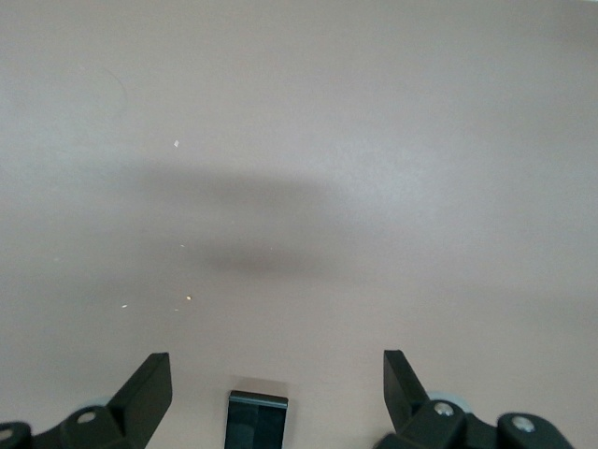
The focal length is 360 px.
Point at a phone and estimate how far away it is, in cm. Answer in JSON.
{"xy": [256, 418], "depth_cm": 43.7}
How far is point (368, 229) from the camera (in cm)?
41.8
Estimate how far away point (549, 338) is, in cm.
42.4
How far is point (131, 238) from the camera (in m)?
0.430
